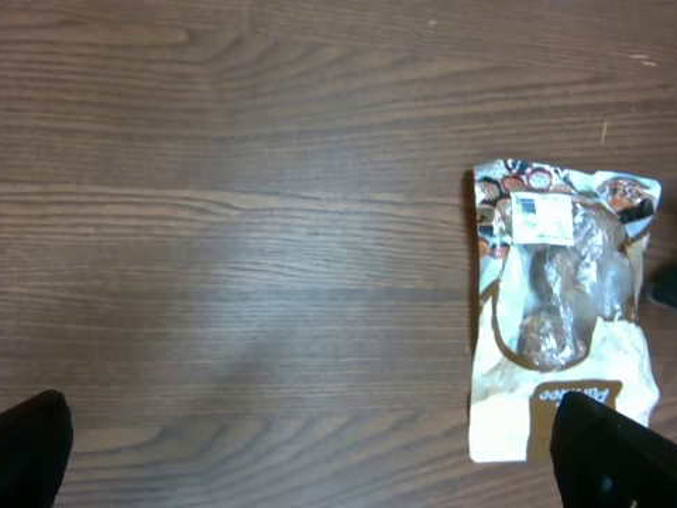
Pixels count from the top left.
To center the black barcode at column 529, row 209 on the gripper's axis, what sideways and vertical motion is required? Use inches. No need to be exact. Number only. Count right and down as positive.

[7, 2]

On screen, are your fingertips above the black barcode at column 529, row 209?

no

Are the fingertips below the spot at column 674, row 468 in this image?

no

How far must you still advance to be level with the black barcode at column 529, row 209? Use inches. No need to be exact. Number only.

11

